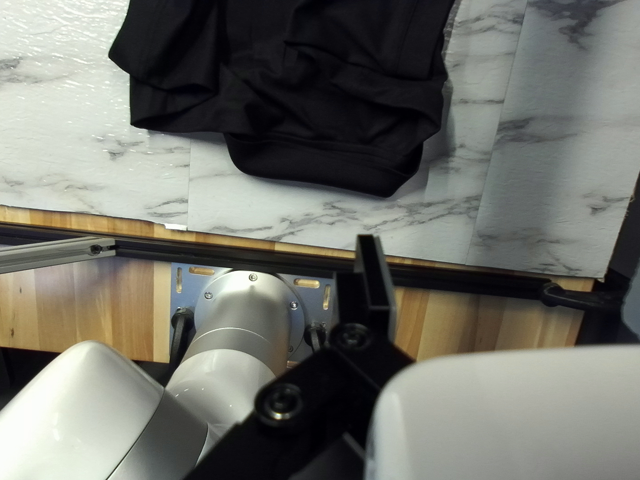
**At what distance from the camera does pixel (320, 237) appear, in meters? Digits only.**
0.510

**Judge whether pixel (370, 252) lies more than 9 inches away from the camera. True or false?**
False

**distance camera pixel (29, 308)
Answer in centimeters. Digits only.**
54.2

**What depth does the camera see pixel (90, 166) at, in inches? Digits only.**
19.1

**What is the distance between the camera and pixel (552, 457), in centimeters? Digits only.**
6.3

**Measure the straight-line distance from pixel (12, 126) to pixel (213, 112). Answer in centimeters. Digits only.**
21.7

